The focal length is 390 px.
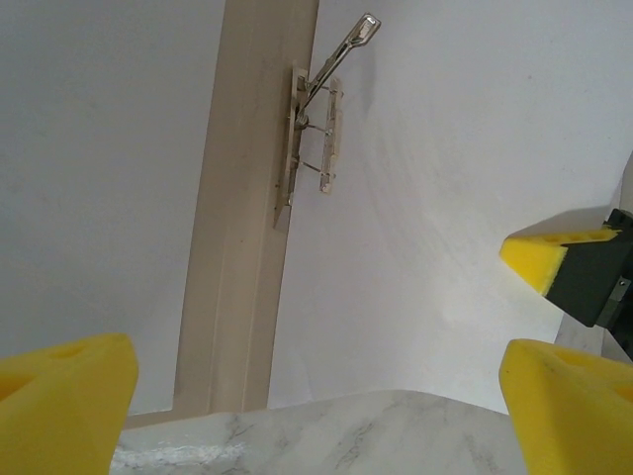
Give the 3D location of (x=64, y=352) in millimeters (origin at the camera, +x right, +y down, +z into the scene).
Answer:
(-52, 24, 80)

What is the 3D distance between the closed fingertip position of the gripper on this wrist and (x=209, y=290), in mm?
124

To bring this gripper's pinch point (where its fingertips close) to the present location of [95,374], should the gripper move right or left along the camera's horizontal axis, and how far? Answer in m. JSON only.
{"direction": "left", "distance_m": 0.046}

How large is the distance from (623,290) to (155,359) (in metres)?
0.268

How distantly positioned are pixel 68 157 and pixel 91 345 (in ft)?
0.378

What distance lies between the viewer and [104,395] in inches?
3.24

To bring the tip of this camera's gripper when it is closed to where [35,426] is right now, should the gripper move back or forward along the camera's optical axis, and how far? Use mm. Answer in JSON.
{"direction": "back", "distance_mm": 32}

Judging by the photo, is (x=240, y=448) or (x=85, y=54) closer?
(x=85, y=54)

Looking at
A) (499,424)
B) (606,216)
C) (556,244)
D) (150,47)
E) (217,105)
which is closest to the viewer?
(150,47)

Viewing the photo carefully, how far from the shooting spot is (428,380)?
12.60 inches

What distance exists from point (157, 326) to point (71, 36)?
135 millimetres

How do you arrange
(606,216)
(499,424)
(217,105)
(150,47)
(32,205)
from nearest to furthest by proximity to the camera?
1. (32,205)
2. (150,47)
3. (217,105)
4. (606,216)
5. (499,424)

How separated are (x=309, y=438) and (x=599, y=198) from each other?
24.8cm

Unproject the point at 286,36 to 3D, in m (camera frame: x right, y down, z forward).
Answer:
(-0.017, -0.118, 0.228)

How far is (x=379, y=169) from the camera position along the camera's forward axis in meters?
0.281

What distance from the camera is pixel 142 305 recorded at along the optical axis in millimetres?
185

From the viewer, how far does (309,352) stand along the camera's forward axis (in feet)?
0.809

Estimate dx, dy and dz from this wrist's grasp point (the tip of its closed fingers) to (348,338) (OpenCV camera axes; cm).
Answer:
(2.2, 4.2, 17.3)

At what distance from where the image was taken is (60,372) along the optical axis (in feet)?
0.232

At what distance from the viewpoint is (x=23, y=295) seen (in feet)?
0.514

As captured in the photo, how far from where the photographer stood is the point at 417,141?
30.0 cm

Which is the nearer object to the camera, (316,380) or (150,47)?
(150,47)

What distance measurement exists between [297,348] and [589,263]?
18.3 centimetres

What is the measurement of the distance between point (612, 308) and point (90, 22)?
319 millimetres

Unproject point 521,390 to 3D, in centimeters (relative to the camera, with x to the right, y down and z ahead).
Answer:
(4.6, 3.5, 8.6)

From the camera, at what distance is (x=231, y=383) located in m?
0.215
